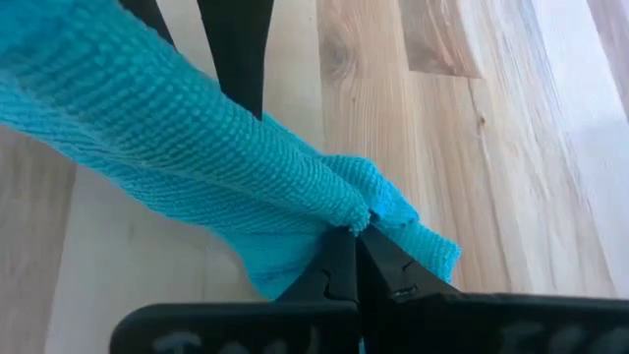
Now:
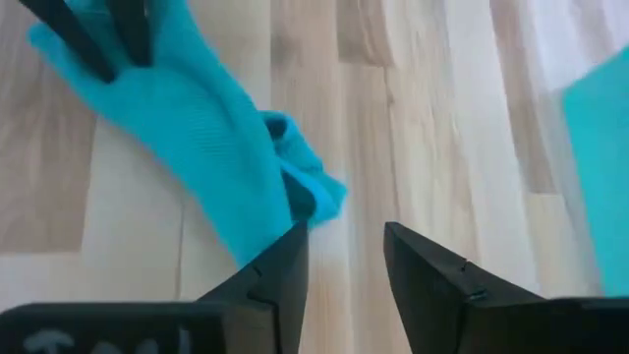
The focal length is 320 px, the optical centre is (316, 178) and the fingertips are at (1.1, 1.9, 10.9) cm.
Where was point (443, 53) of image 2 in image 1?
[540, 56]
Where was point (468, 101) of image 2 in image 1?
[579, 118]
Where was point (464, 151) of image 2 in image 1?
[583, 188]
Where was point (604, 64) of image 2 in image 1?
out of view
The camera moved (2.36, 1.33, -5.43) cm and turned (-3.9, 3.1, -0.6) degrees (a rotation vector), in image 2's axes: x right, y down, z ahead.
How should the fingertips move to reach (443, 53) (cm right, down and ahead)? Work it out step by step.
Same point in image 1: (540, 56)
Lens distortion: small
Without the rotation = (540, 56) rotated by (3.9, -3.1, 0.6) degrees = (522, 38)
Shift in x = 522 - 443 = 79 px
Pixels from centre = 522 - 316 = 206 px
Depth = (focal length * move right - pixels from centre * move ahead) / shift = (320 * 2.36 - 206 * (-5.43)) / 79 = (755.2 - (-1118.58)) / 79 = 1873.78 / 79 = 23.7 cm
Right of the camera ~ 9.6 cm
Down from the camera ~ -9.4 cm
Offset = (right, down, depth) - fingertips = (9.6, -9.4, 23.7) - (1.1, 1.9, 10.9) = (8.5, -11.3, 12.8) cm
Between the fingers? no
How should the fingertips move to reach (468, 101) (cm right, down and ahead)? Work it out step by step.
Same point in image 1: (579, 118)
Lens distortion: small
Without the rotation = (579, 118) rotated by (3.9, -3.1, 0.6) degrees = (555, 101)
Shift in x = 555 - 468 = 87 px
Pixels from centre = 555 - 316 = 239 px
Depth = (focal length * move right - pixels from centre * move ahead) / shift = (320 * 2.36 - 239 * (-5.43)) / 87 = (755.2 - (-1297.77)) / 87 = 2052.97 / 87 = 23.6 cm
Right of the camera = (x - centre x) * depth / focal length = (468 - 316) * 23.6 / 320 = 11.2 cm
Down from the camera = (y - centre y) * depth / focal length = (101 - 178) * 23.6 / 320 = -5.7 cm
Offset = (right, down, depth) - fingertips = (11.2, -5.7, 23.6) - (1.1, 1.9, 10.9) = (10.1, -7.6, 12.7) cm
Between the fingers? no
